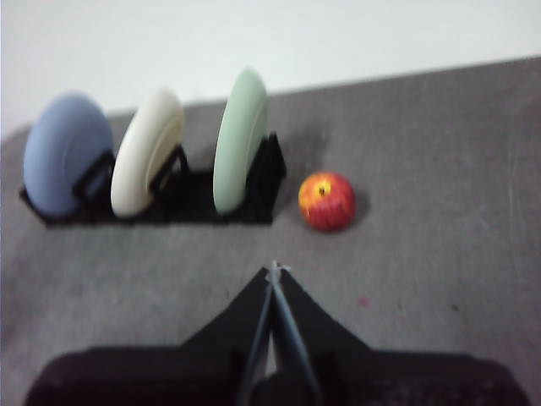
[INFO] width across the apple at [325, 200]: 68mm
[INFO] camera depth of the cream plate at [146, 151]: 482mm
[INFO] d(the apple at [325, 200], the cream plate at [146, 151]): 233mm
